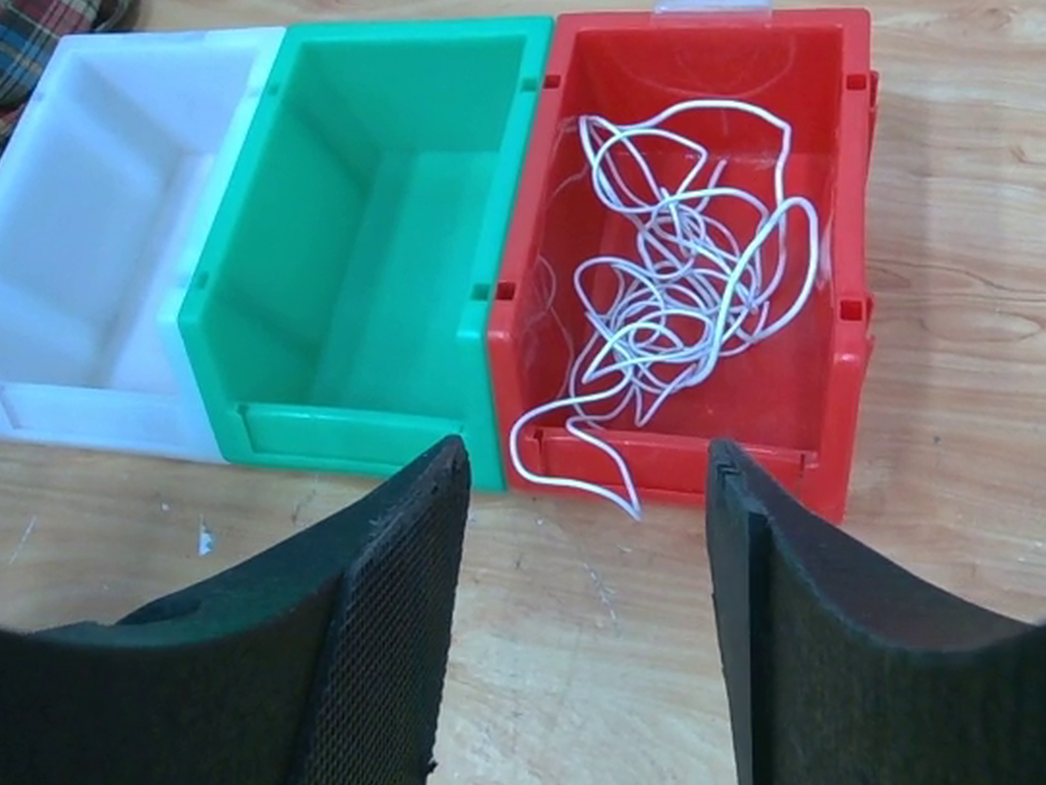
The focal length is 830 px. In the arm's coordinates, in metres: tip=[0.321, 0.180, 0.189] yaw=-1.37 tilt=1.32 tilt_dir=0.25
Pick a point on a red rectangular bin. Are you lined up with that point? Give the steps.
Red rectangular bin: pixel (782, 60)
Where the gripper would land, going straight down: (698, 606)
Offset right in the picture ≈ 0.046 m
Offset up in the picture ≈ 0.192 m
Picture right, in the arm's axes = (cos(yaw), sin(yaw)) = (cos(-1.37), sin(-1.37)) = (0.199, -0.980)
Picture up, in the arm's axes = (-sin(yaw), cos(yaw)) = (0.980, 0.199)
Move = offset right × picture right + offset up × picture up = 0.046 × (0.199, -0.980) + 0.192 × (0.980, 0.199) = (0.197, -0.007) m
Goal = tip + move = (0.321, 0.180) + (0.197, -0.007) = (0.518, 0.173) m
Distance to move = √(0.197² + (-0.007)²) = 0.197 m
Lined up (within 0.02 m)? 0.197 ≥ 0.02, so no
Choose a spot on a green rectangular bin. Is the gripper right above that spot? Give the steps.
Green rectangular bin: pixel (348, 263)
Where the gripper would land, going straight down: (698, 606)
Offset right in the picture ≈ -0.159 m
Offset up in the picture ≈ 0.159 m
Picture right, in the arm's axes = (cos(yaw), sin(yaw)) = (cos(-1.37), sin(-1.37)) = (0.199, -0.980)
Picture up, in the arm's axes = (-sin(yaw), cos(yaw)) = (0.980, 0.199)
Move = offset right × picture right + offset up × picture up = -0.159 × (0.199, -0.980) + 0.159 × (0.980, 0.199) = (0.124, 0.187) m
Goal = tip + move = (0.321, 0.180) + (0.124, 0.187) = (0.445, 0.367) m
Distance to move = √(0.124² + 0.187²) = 0.224 m
Lined up (within 0.02 m)? 0.224 ≥ 0.02, so no
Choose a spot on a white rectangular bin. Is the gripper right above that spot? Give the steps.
White rectangular bin: pixel (58, 292)
Where the gripper would land, going straight down: (698, 606)
Offset right in the picture ≈ -0.284 m
Offset up in the picture ≈ 0.138 m
Picture right, in the arm's axes = (cos(yaw), sin(yaw)) = (cos(-1.37), sin(-1.37)) = (0.199, -0.980)
Picture up, in the arm's axes = (-sin(yaw), cos(yaw)) = (0.980, 0.199)
Move = offset right × picture right + offset up × picture up = -0.284 × (0.199, -0.980) + 0.138 × (0.980, 0.199) = (0.079, 0.306) m
Goal = tip + move = (0.321, 0.180) + (0.079, 0.306) = (0.400, 0.486) m
Distance to move = √(0.079² + 0.306²) = 0.316 m
Lined up (within 0.02 m)? 0.316 ≥ 0.02, so no
